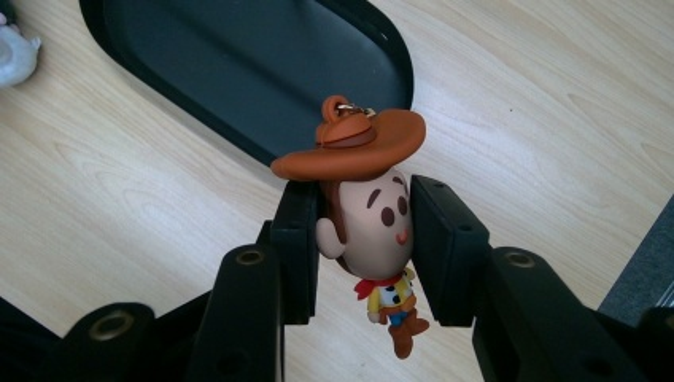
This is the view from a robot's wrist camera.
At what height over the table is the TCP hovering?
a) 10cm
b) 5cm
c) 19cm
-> c)
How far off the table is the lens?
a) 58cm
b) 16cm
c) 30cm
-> c)
